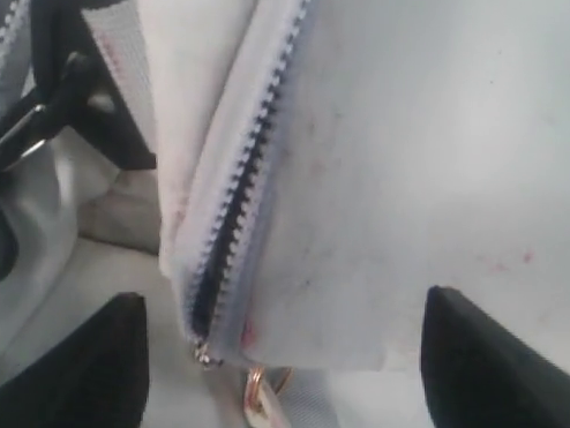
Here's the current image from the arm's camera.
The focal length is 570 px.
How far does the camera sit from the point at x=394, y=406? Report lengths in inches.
10.0 inches
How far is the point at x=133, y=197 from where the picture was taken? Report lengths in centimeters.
18.4 centimeters
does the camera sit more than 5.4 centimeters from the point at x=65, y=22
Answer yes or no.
yes
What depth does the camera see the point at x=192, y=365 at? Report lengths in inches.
8.1 inches
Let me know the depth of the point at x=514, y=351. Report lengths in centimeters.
9.2 centimeters
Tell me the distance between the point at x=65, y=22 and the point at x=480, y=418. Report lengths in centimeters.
12.1 centimeters
